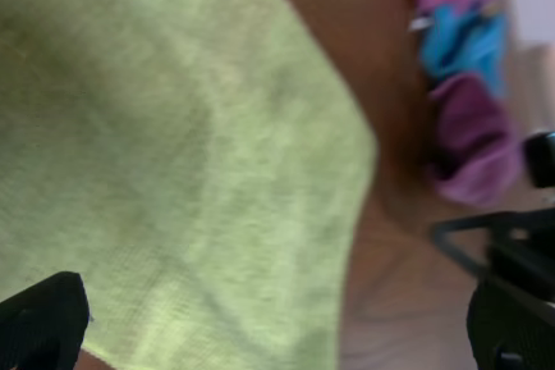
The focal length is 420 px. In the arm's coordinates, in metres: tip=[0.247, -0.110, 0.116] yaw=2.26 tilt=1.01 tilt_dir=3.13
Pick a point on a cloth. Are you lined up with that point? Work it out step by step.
Cloth: pixel (473, 170)
Going straight down, the gripper lands at: (64, 273)
Gap right in the picture ≈ 0.377 m
Gap up in the picture ≈ 0.095 m
Picture right, in the arm's axes = (cos(yaw), sin(yaw)) = (cos(2.26), sin(2.26)) = (-0.636, 0.772)
Picture up, in the arm's axes = (-sin(yaw), cos(yaw)) = (-0.772, -0.636)
Move = gap right × picture right + gap up × picture up = 0.377 × (-0.636, 0.772) + 0.095 × (-0.772, -0.636) = (-0.313, 0.231) m
Target = tip + move = (0.247, -0.110) + (-0.313, 0.231) = (-0.066, 0.121) m
Distance to move = √((-0.313)² + 0.231²) = 0.389 m
Lined up (within 0.02 m)? 0.389 ≥ 0.02, so no
